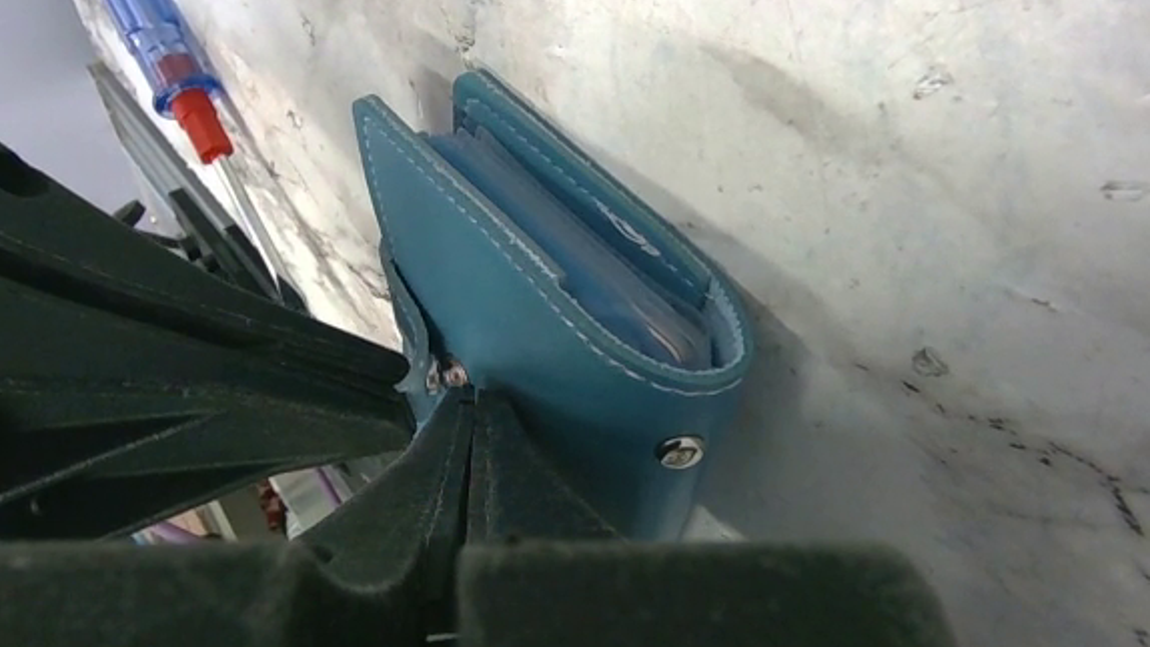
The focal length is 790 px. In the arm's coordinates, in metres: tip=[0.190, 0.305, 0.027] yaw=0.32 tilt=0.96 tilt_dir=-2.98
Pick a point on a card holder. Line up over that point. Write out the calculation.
Card holder: at (533, 271)
Going straight down, the gripper lands at: (558, 363)
Offset right in the picture ≈ 0.017 m (measured parallel to the ground, though from here the point appears left of the landing spot)
Offset up in the picture ≈ 0.045 m
Picture right, in the arm's axes = (cos(yaw), sin(yaw)) = (cos(0.32), sin(0.32)) = (0.949, 0.315)
Picture up, in the arm's axes = (-sin(yaw), cos(yaw)) = (-0.315, 0.949)
Move = offset right * picture right + offset up * picture up = 0.017 * (0.949, 0.315) + 0.045 * (-0.315, 0.949) = (0.002, 0.048) m
Goal = tip + move = (0.190, 0.305) + (0.002, 0.048) = (0.192, 0.353) m
Distance to move = sqrt(0.002^2 + 0.048^2) = 0.048 m
Lined up before moving (within 0.02 m)? 0.048 >= 0.02, so no
